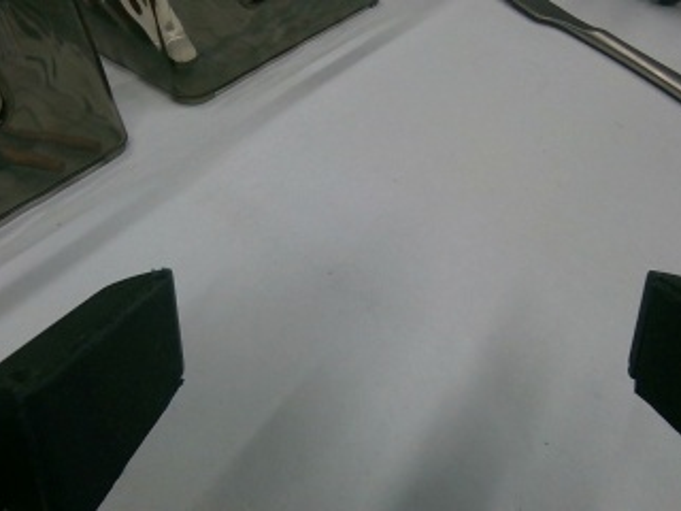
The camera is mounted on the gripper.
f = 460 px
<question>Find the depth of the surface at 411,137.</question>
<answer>It's roughly 200 millimeters from the lens.</answer>
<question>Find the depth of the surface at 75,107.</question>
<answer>It's roughly 159 millimeters from the lens.</answer>
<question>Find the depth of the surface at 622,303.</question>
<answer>It's roughly 154 millimeters from the lens.</answer>
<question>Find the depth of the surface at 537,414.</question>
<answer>It's roughly 129 millimeters from the lens.</answer>
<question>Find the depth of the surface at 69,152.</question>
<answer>It's roughly 166 millimeters from the lens.</answer>
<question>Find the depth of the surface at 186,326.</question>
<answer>It's roughly 140 millimeters from the lens.</answer>
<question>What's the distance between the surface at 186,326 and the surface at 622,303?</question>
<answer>Around 144 millimeters.</answer>
